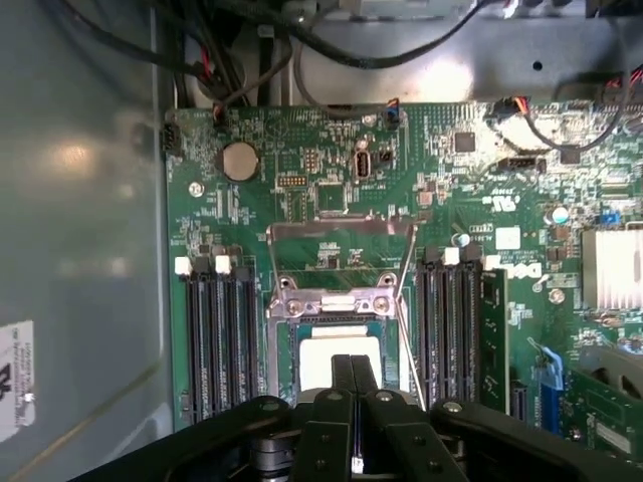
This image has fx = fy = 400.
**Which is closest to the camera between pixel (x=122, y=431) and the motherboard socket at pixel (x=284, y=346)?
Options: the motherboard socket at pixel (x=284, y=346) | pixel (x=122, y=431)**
pixel (x=122, y=431)

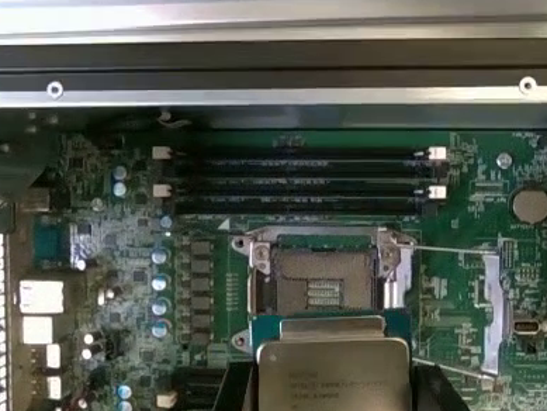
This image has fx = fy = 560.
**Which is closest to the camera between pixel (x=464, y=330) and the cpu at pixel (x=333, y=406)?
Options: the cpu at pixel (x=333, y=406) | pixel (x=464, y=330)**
the cpu at pixel (x=333, y=406)

